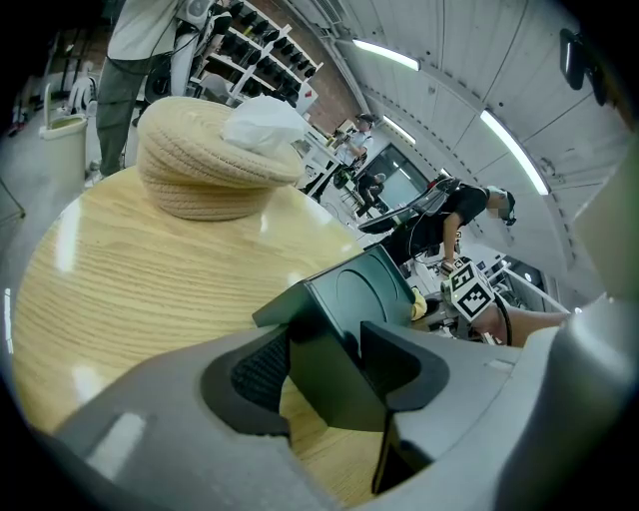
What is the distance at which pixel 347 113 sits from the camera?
152.24 inches

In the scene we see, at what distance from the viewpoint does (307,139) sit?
1395mm

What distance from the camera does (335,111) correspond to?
3605 mm

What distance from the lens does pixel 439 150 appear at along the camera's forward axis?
9.195ft

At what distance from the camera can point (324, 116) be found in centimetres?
358.4

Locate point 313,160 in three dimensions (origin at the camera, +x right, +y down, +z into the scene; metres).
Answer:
(-0.108, -1.082, 1.615)

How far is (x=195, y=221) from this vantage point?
139 millimetres

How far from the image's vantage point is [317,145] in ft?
4.490

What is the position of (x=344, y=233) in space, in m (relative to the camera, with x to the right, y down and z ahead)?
(0.066, -0.056, 0.433)

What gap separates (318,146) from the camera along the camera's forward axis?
53.92 inches

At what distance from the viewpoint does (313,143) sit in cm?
137.8
